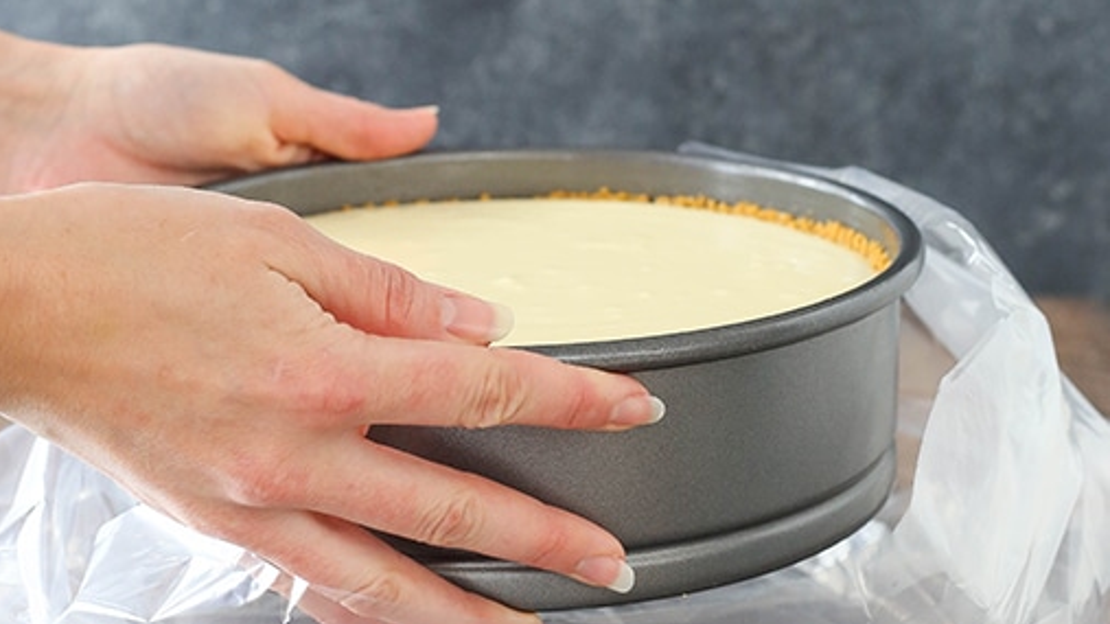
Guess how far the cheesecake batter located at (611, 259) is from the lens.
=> approximately 87.2 cm
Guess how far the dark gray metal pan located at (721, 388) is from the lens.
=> approximately 70.8 cm
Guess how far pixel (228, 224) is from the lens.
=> approximately 65.9 cm
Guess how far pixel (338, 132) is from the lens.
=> approximately 98.5 cm
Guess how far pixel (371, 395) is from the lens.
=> approximately 65.2 cm
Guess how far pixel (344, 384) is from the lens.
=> approximately 64.7 cm
